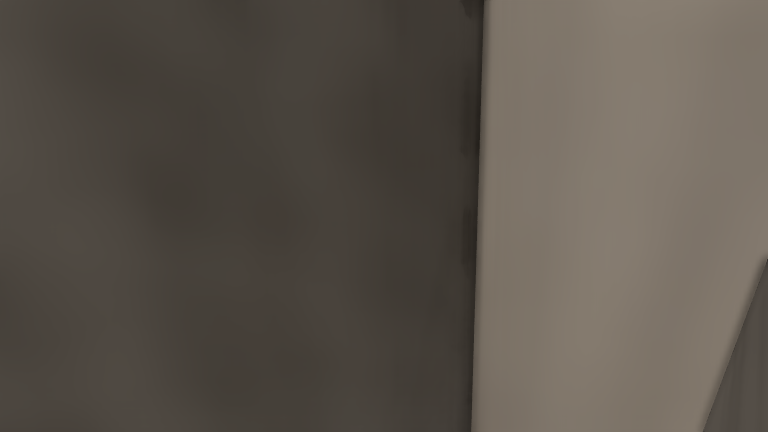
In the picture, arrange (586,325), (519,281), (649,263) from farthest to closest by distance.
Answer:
(519,281)
(586,325)
(649,263)

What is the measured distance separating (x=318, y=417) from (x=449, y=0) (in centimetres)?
23.9

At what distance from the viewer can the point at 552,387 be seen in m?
0.306

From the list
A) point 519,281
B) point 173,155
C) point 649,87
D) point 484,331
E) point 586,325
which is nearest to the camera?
point 173,155

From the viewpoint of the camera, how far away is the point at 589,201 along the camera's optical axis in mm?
239

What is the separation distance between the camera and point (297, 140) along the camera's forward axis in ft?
0.524

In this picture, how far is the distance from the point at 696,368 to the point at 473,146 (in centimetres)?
19.1

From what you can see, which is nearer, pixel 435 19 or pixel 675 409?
pixel 435 19

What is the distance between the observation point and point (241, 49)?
13.4 cm

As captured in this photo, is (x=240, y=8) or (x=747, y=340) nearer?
(x=240, y=8)

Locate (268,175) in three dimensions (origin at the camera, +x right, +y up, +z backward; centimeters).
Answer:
(-4.6, 1.6, -15.3)

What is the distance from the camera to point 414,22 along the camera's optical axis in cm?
19.7

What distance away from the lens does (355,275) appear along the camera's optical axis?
206mm

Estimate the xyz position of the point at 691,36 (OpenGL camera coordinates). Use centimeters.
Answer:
(14.5, 8.4, -18.2)

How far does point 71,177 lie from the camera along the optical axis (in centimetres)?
10.7

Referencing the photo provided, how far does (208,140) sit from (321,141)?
0.163 feet

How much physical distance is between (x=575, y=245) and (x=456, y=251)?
0.259 ft

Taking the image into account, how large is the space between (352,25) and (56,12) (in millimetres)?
103

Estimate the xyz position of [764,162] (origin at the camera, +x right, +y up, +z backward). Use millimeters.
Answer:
(177, 25, -180)

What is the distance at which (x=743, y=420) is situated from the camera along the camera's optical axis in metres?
0.143

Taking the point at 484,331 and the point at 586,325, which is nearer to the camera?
the point at 586,325

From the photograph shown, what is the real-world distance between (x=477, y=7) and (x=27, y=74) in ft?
0.728

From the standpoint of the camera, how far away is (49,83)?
0.099m
